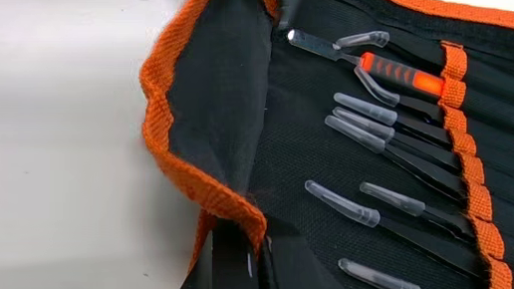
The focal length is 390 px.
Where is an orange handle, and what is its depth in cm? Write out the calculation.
Position in the image: (379, 67)
Endpoints: (360, 61), (441, 89)
Size in the image = sqrt((441 - 360)^2 + (89 - 61)^2) = 86 px
Real size: about 3.4 cm
Distance = focal length * real size / size in the image = 390 * 3.4 / 86 = 15.4 cm
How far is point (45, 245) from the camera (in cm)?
10.1
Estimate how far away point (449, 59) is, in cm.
16.4
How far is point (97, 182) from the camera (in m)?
0.112
